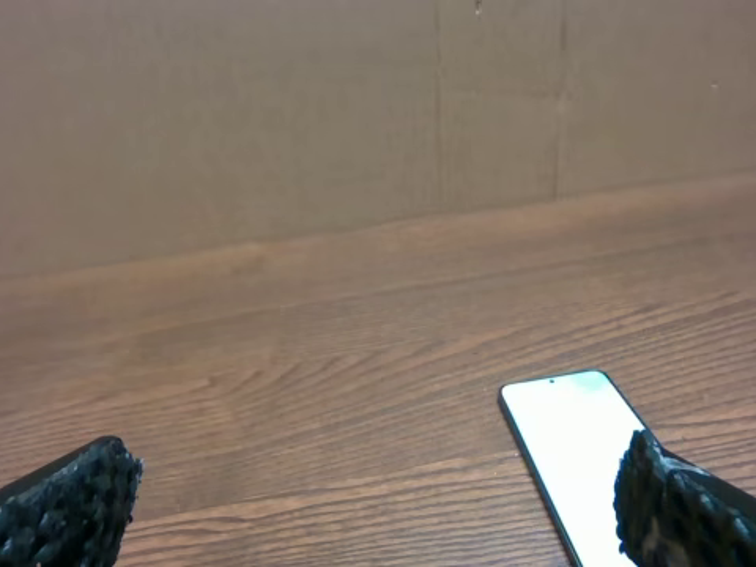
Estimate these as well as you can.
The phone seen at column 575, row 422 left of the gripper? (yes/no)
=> no
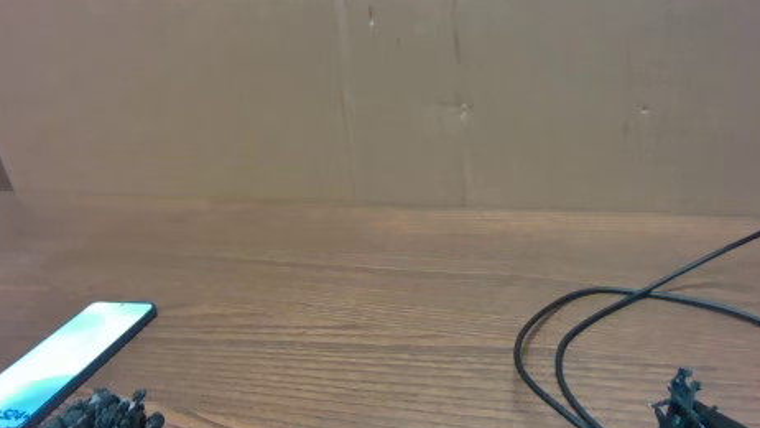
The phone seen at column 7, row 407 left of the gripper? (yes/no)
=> yes
